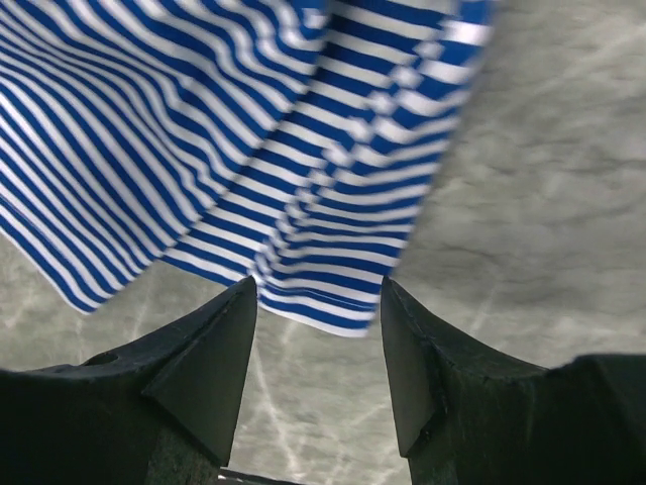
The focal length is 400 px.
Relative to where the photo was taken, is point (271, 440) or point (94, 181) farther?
point (271, 440)

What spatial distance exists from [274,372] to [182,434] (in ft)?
0.468

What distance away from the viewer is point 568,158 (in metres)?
0.151

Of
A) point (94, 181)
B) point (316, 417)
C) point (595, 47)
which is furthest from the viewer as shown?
point (316, 417)

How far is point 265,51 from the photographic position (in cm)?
14.7

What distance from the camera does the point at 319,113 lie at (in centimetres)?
16.1

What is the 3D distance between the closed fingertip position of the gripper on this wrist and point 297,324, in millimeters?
60

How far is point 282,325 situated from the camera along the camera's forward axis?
20.5 cm

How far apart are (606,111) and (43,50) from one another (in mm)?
216

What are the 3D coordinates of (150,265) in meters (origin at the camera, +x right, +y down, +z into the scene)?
(-0.095, 0.013, 0.209)

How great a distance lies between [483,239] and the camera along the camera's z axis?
168 mm

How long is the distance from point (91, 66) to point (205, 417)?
0.491 feet

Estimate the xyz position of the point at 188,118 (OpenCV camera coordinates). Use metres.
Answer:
(-0.061, -0.052, 0.170)

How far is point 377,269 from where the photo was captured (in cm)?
17.7

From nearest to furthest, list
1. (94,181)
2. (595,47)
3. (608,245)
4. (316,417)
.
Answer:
(595,47) → (608,245) → (94,181) → (316,417)

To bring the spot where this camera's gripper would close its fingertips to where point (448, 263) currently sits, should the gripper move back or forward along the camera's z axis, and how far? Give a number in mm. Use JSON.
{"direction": "forward", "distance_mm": 26}

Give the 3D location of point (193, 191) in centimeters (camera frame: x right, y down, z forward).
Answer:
(-6.5, -2.3, 18.6)

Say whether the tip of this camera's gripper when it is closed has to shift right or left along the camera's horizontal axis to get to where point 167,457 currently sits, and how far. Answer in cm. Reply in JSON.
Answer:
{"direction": "left", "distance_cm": 2.5}

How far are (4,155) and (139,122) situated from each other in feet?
0.265

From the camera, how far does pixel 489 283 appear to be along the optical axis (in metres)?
0.175

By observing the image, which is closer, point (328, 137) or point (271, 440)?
point (328, 137)

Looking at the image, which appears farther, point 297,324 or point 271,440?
point 271,440

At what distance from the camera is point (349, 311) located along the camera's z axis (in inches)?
7.34

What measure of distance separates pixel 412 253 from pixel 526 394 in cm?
13.5

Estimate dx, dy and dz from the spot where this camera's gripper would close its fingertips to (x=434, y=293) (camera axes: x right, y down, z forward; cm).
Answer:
(5.3, 0.6, 3.2)

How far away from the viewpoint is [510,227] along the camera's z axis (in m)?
0.164

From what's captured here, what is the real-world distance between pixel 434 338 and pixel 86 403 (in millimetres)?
67
